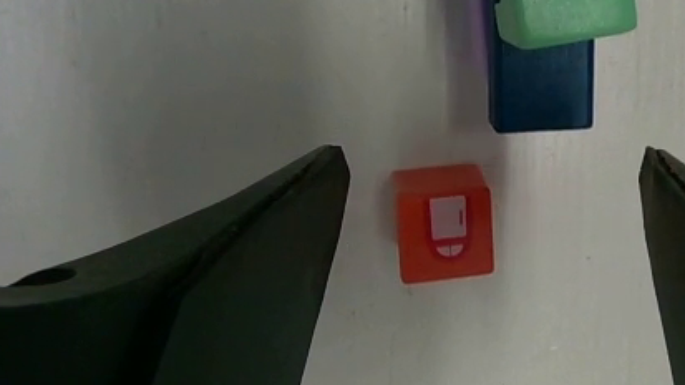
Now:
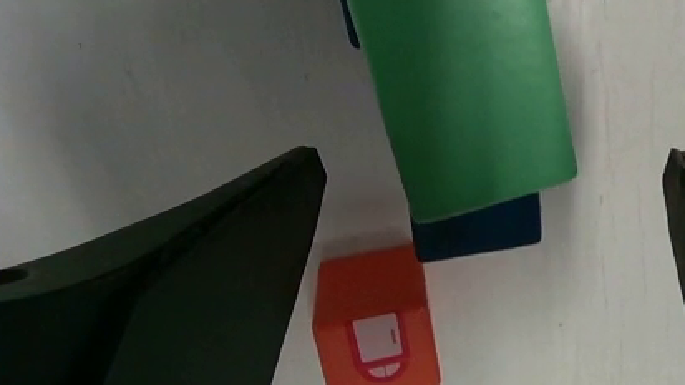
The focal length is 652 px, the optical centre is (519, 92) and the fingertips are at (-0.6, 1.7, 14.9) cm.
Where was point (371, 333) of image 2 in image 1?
[443, 212]
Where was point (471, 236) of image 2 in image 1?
[540, 109]
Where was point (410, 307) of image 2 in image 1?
[476, 192]
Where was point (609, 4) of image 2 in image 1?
out of view
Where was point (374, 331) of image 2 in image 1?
[445, 210]
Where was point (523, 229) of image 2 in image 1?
[578, 111]
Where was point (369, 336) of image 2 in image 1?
[441, 214]
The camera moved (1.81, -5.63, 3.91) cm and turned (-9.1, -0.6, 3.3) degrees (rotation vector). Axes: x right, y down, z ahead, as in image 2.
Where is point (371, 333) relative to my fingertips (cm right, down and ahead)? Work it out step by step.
Same point in image 1: (443, 212)
Lens distortion: small
Corrected for the turn = (443, 212) rotated by (9.1, 0.6, -3.3) degrees = (455, 111)
Disparity in y = 111 - 333 = -222 px
Pixels from centre = 111 - 92 = 19 px
Depth = (focal length * move down - pixels from centre * move ahead) / disparity = (652 * (-5.63) - 19 * 3.91) / (-222) = (-3670.76 - 74.29) / (-222) = -3745.05 / (-222) = 16.9 cm
Right of the camera = (x - centre x) * depth / focal length = (371 - 519) * 16.9 / 652 = -3.8 cm
Down from the camera = (y - centre y) * depth / focal length = (333 - 92) * 16.9 / 652 = 6.2 cm
From the fingertips = (right, down, depth) - fingertips = (-3.8, 6.2, 16.9) - (-0.6, 1.7, 14.9) = (-3.2, 4.5, 2.0) cm
Between the fingers? no
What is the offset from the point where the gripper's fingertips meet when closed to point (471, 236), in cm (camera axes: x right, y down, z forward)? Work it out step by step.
Same point in image 1: (540, 109)
Lens distortion: small
Corrected for the turn = (540, 109) rotated by (9.1, 0.6, -3.3) degrees = (545, 4)
Disparity in y = 4 - 236 = -232 px
Pixels from centre = 4 - 92 = -88 px
Depth = (focal length * move down - pixels from centre * move ahead) / disparity = (652 * (-5.63) - (-88) * 3.91) / (-232) = (-3670.76 - (-344.08)) / (-232) = -3326.68 / (-232) = 14.3 cm
Right of the camera = (x - centre x) * depth / focal length = (471 - 519) * 14.3 / 652 = -1.1 cm
Down from the camera = (y - centre y) * depth / focal length = (236 - 92) * 14.3 / 652 = 3.2 cm
From the fingertips = (right, down, depth) - fingertips = (-1.1, 3.2, 14.3) - (-0.6, 1.7, 14.9) = (-0.5, 1.5, -0.6) cm
Between the fingers? yes
